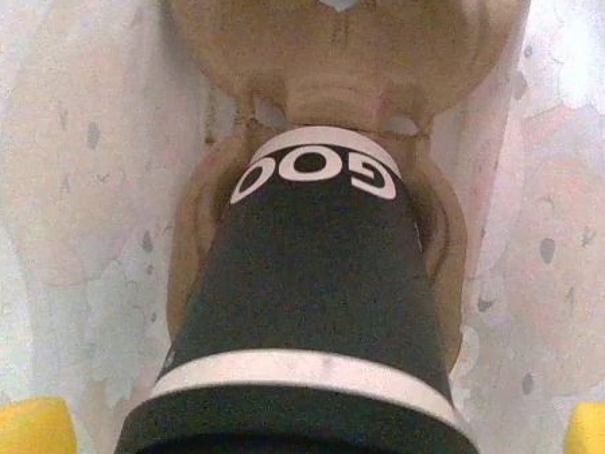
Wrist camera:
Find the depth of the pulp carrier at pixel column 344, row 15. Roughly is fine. 7 inches
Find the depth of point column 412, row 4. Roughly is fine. 7 inches
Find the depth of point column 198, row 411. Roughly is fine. 4 inches
